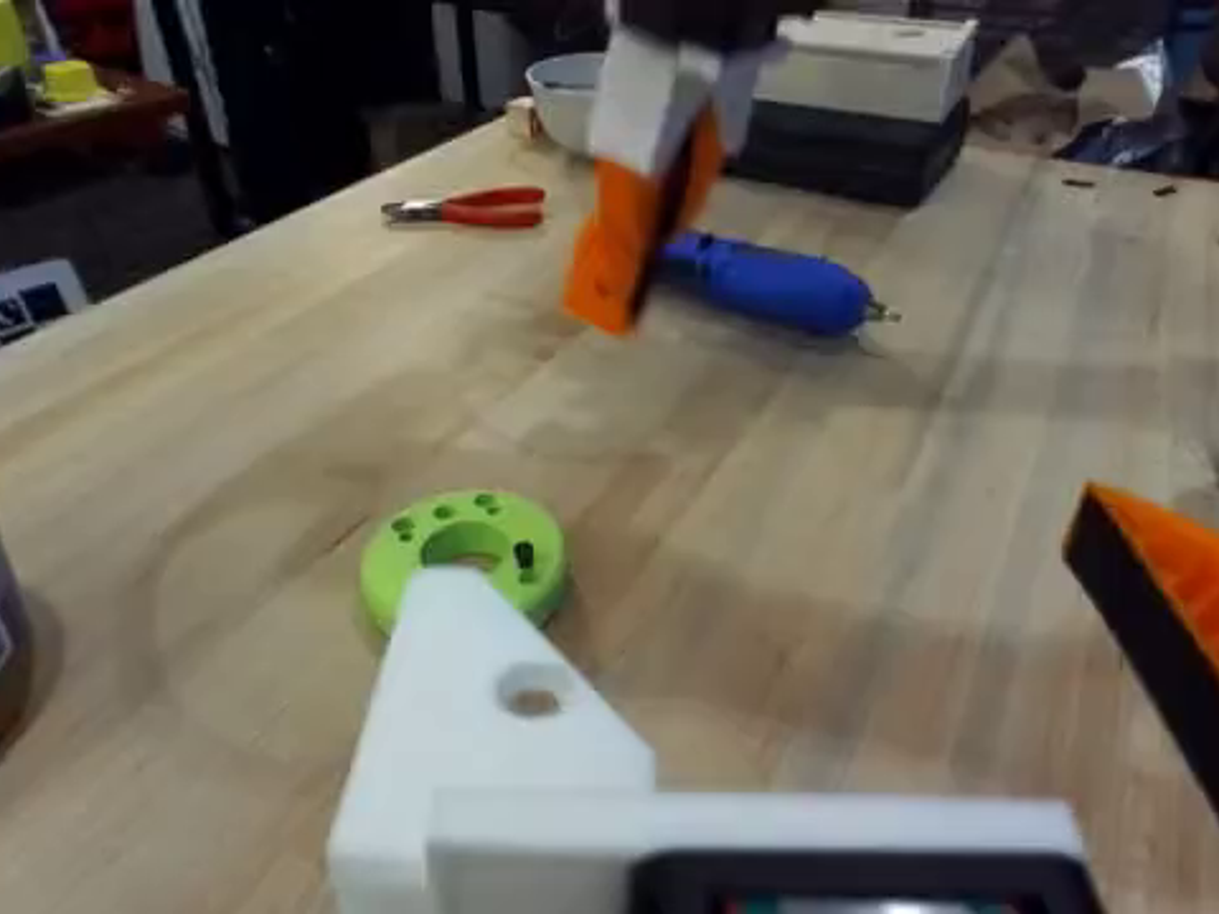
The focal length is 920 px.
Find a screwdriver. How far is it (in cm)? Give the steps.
Pixel: (793, 290)
Endpoints: (770, 320), (788, 251)
Span in the image = sqrt((788 - 770)**2 + (320 - 251)**2) = 71 px
True span ~ 4.5 cm
Depth = focal length * true span / span in the image = 920 * 4.5 / 71 = 58.3 cm
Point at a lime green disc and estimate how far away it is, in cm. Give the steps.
Pixel: (488, 531)
Endpoints: (360, 565), (566, 555)
Span in the image = sqrt((566 - 360)**2 + (565 - 555)**2) = 206 px
True span ~ 8.8 cm
Depth = focal length * true span / span in the image = 920 * 8.8 / 206 = 39.3 cm
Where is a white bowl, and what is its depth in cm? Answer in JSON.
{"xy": [562, 79], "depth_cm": 89.6}
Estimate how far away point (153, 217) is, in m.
3.233
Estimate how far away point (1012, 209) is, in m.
0.771
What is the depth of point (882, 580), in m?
0.416
